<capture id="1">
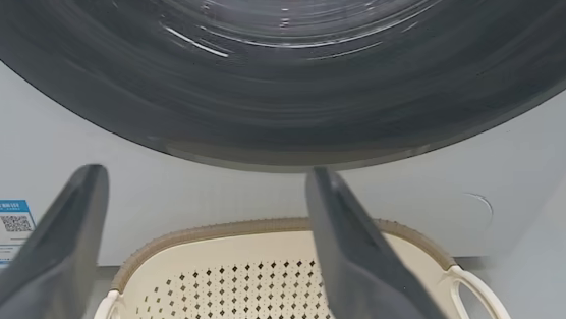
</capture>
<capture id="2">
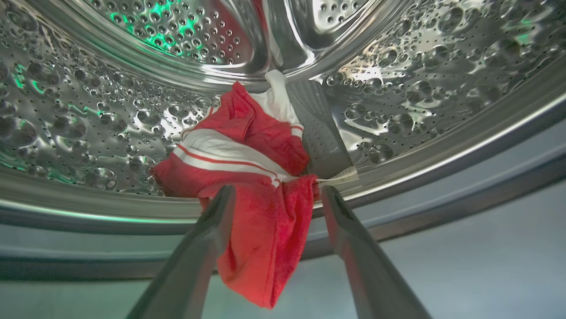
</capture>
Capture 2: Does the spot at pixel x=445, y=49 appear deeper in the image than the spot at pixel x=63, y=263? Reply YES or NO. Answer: YES
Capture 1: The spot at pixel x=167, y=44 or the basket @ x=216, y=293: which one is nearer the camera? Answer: the spot at pixel x=167, y=44
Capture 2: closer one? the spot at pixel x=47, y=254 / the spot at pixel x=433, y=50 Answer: the spot at pixel x=47, y=254
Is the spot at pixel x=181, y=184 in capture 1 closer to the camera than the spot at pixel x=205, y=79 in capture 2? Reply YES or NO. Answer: NO
